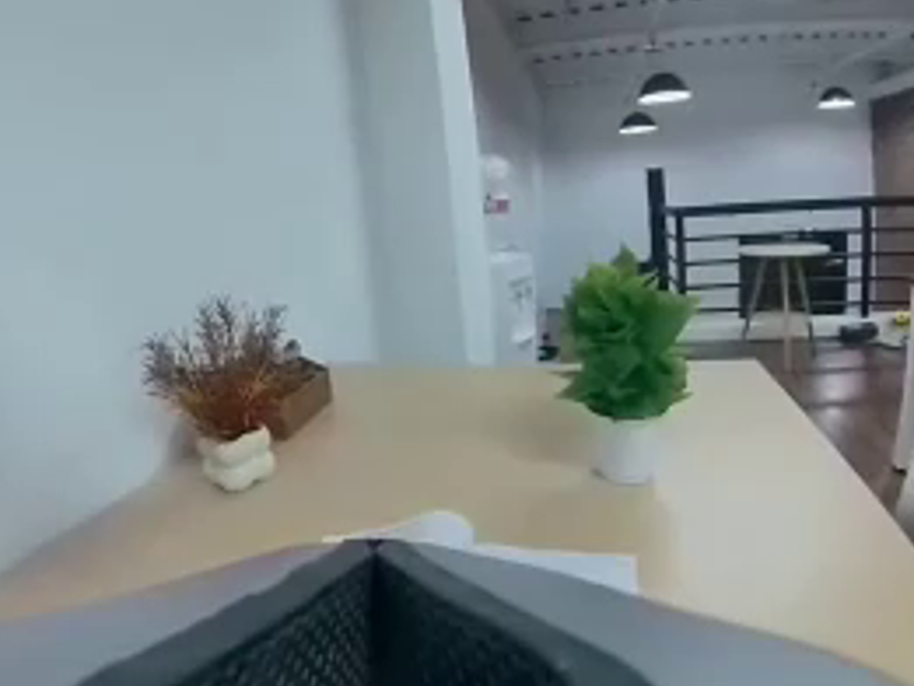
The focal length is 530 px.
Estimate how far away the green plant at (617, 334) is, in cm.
62.0
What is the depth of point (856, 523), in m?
0.439
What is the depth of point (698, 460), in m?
0.649
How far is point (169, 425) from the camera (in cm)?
83.0
